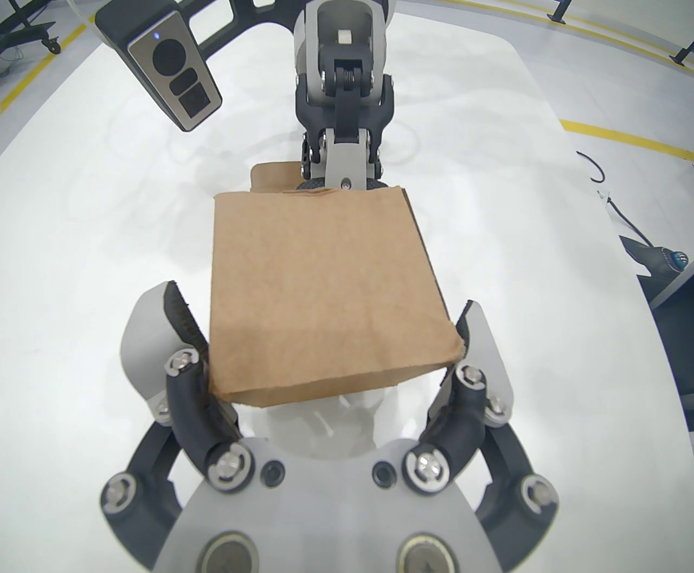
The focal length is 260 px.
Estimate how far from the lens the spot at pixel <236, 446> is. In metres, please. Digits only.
0.061
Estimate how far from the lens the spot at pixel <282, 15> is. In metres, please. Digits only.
0.154
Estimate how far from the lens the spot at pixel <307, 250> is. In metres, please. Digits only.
0.099
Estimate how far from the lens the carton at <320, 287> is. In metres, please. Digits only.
0.093
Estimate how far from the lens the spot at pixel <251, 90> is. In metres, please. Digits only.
0.272
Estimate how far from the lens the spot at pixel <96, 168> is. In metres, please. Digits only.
0.210
